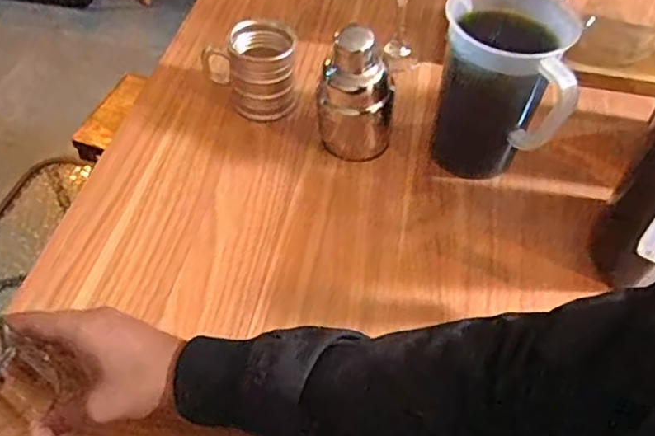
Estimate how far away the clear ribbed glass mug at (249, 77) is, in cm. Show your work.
Opposite edges: (249, 19), (249, 120)
Real size ≈ 11.5 cm
Size in the image = 120 − 19 = 101 px
Focal length ≈ 600 px
Distance = focal length × real size ÷ size in the image = 600 × 11.5 ÷ 101 = 68.3 cm
